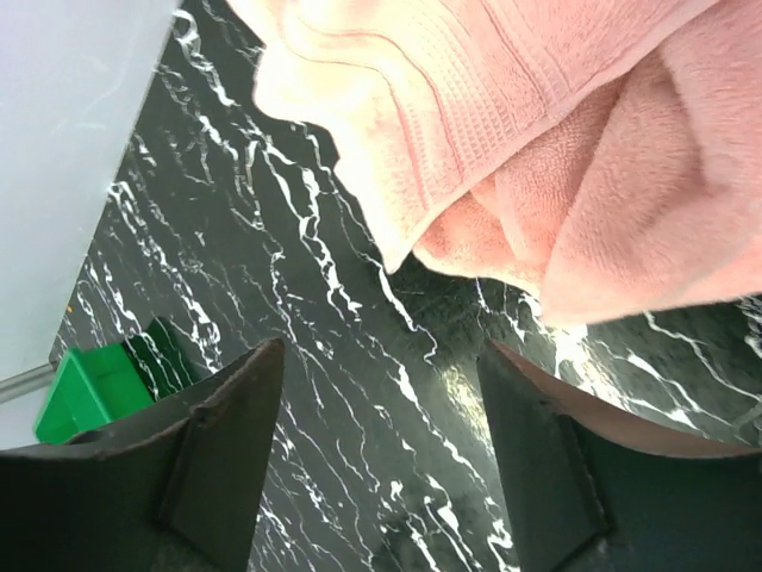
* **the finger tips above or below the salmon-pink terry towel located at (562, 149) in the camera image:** Below
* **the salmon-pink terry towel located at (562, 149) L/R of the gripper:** Right
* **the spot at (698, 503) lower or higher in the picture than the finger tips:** Lower
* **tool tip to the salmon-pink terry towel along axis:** 6.3 cm
